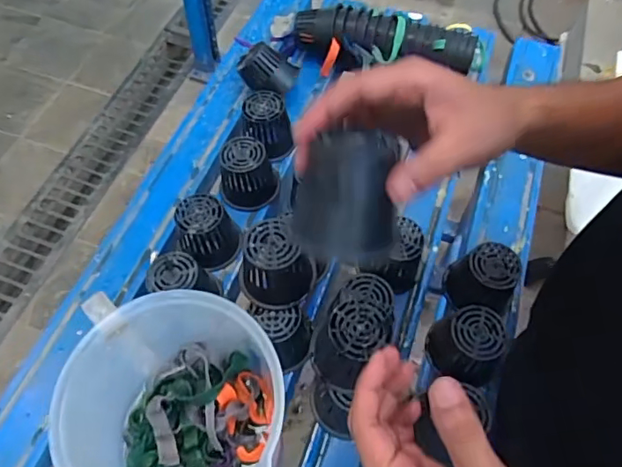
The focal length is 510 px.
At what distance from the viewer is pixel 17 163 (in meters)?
1.659

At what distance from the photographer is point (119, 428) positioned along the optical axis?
0.412 meters

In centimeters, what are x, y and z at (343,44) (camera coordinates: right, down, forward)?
(4.6, -26.8, 72.7)

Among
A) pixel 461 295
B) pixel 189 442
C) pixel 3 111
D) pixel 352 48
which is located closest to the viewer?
pixel 189 442

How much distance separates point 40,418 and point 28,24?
2.067 metres

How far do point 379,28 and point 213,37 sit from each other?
1275 millimetres

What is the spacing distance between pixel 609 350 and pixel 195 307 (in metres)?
0.329

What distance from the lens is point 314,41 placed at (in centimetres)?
77.6

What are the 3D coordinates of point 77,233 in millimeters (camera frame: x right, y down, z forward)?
(-715, -1, 1569)

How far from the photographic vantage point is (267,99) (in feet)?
2.162

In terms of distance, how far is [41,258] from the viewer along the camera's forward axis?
60.84 inches

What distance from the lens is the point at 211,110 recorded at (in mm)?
737

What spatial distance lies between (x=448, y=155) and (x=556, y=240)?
1586 millimetres

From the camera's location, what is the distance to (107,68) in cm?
193.3

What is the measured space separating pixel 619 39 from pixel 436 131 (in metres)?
1.616

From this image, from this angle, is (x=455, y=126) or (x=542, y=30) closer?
(x=455, y=126)

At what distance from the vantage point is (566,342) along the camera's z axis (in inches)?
16.67

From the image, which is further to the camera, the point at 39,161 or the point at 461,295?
the point at 39,161

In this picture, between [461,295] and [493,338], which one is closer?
[493,338]

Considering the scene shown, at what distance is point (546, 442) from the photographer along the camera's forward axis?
398mm

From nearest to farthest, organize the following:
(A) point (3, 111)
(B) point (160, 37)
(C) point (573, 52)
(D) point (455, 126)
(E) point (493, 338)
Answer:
(D) point (455, 126) < (E) point (493, 338) < (C) point (573, 52) < (A) point (3, 111) < (B) point (160, 37)

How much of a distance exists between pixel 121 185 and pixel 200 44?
593mm

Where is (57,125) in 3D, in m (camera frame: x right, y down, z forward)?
(-0.882, -0.376, 1.789)
